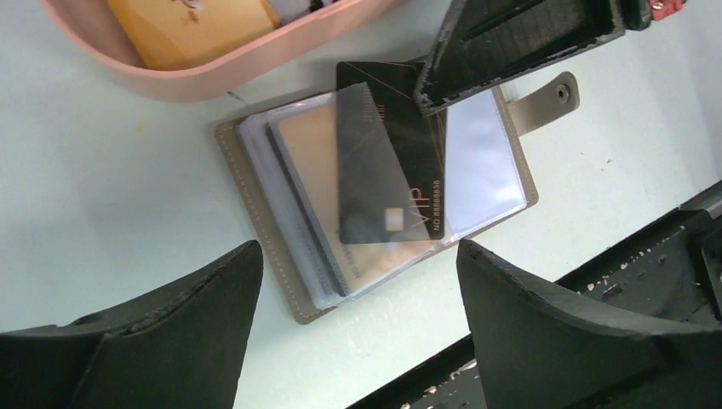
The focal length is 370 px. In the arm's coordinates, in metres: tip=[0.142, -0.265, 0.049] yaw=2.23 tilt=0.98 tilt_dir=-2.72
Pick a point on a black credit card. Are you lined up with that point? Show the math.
Black credit card: at (380, 221)
Spot straight below the gripper: (344, 247)
Error right in the image ≈ 0.018 m
Error up in the image ≈ 0.012 m
Image right, in the arm's axes = (cos(yaw), sin(yaw)) = (cos(2.23), sin(2.23)) = (-0.612, 0.790)
Image up, in the arm's axes = (-sin(yaw), cos(yaw)) = (-0.790, -0.612)
Move = error right × image right + error up × image up = 0.018 × (-0.612, 0.790) + 0.012 × (-0.790, -0.612) = (-0.020, 0.007) m
Goal = tip + move = (0.142, -0.265) + (-0.020, 0.007) = (0.122, -0.258) m
Distance to move = √((-0.020)² + 0.007²) = 0.021 m
Lined up (within 0.02 m)? 0.021 ≥ 0.02, so no
